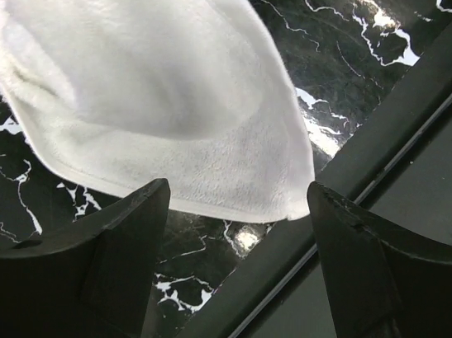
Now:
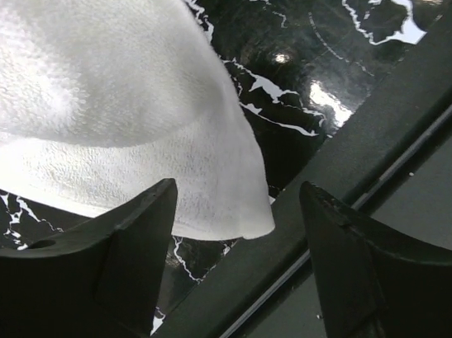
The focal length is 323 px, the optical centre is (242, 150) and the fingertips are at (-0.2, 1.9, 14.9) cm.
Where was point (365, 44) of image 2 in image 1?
[377, 65]
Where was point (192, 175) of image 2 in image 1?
[244, 167]
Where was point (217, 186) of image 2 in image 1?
[266, 176]
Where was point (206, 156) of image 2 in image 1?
[256, 151]
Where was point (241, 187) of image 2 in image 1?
[290, 174]
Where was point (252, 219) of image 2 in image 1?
[299, 201]
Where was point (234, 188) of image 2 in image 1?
[283, 176]
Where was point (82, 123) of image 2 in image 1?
[159, 117]
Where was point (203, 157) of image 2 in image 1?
[254, 152]
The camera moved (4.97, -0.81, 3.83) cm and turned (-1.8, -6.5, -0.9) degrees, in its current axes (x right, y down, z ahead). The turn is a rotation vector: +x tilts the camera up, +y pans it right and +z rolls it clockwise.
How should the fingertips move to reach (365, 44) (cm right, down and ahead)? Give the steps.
Same point in image 1: (377, 65)
Lens distortion: small
Corrected for the turn = (377, 65) rotated by (1.8, 6.5, 0.9) degrees = (425, 51)
Shift in x = 425 - 365 = 60 px
Pixels from centre = 425 - 242 = 183 px
Depth = (focal length * move right - pixels from centre * move ahead) / shift = (323 * 4.97 - 183 * 3.83) / 60 = (1605.31 - 700.89) / 60 = 904.42 / 60 = 15.1 cm
Right of the camera = (x - centre x) * depth / focal length = (365 - 242) * 15.1 / 323 = 5.8 cm
Down from the camera = (y - centre y) * depth / focal length = (44 - 150) * 15.1 / 323 = -5.0 cm
From the fingertips = (right, down, depth) - fingertips = (5.8, -5.0, 15.1) - (-0.2, 1.9, 14.9) = (6.0, -6.9, 0.2) cm
Between the fingers? no
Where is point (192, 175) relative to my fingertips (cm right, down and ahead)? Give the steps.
Same point in image 1: (244, 167)
Lens distortion: small
Corrected for the turn = (244, 167) rotated by (1.8, 6.5, 0.9) degrees = (281, 157)
Shift in x = 281 - 192 = 89 px
Pixels from centre = 281 - 242 = 39 px
Depth = (focal length * move right - pixels from centre * move ahead) / shift = (323 * 4.97 - 39 * 3.83) / 89 = (1605.31 - 149.37) / 89 = 1455.94 / 89 = 16.4 cm
Right of the camera = (x - centre x) * depth / focal length = (192 - 242) * 16.4 / 323 = -2.5 cm
Down from the camera = (y - centre y) * depth / focal length = (175 - 150) * 16.4 / 323 = 1.3 cm
From the fingertips = (right, down, depth) - fingertips = (-2.5, 1.3, 16.4) - (-0.2, 1.9, 14.9) = (-2.3, -0.6, 1.5) cm
Between the fingers? maybe
